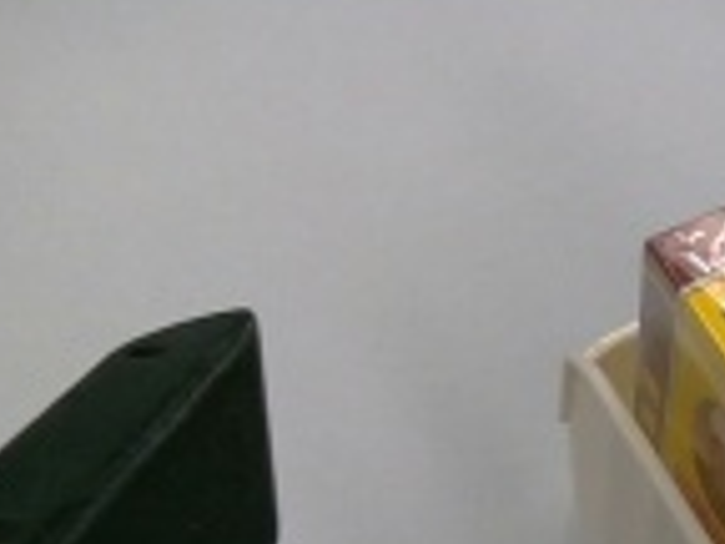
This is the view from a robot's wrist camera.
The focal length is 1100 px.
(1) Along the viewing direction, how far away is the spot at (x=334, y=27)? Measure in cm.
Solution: 38.6 centimetres.
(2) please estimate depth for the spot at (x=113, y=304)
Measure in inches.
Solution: 12.7 inches.
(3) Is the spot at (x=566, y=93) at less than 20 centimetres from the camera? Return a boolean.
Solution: False
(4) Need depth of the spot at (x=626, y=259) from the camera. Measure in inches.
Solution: 12.3 inches.
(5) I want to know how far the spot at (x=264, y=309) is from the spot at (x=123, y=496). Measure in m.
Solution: 0.243 metres.
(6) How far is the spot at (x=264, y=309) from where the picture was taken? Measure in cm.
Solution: 31.7 centimetres.
